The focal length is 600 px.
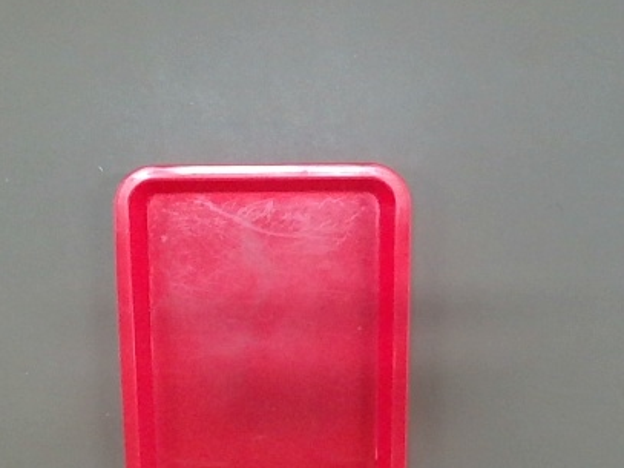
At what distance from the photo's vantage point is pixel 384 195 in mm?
552

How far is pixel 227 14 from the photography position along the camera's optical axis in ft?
1.808

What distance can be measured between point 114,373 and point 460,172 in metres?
0.384

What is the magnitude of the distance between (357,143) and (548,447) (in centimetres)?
35.2

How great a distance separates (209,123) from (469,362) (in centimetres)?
33.7

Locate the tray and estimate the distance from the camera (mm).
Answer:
(140, 353), 544 mm

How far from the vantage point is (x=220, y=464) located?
571 mm

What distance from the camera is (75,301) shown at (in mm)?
559

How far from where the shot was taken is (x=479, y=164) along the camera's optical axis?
565 millimetres

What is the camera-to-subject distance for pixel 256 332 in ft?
1.856

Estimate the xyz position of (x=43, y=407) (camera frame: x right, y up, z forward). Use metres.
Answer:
(-0.266, -0.171, 0.563)

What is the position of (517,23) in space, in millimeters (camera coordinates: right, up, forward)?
(186, 190, 560)

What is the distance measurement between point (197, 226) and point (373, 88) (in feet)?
0.679

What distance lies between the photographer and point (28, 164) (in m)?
0.551

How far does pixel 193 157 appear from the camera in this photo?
1.825 feet
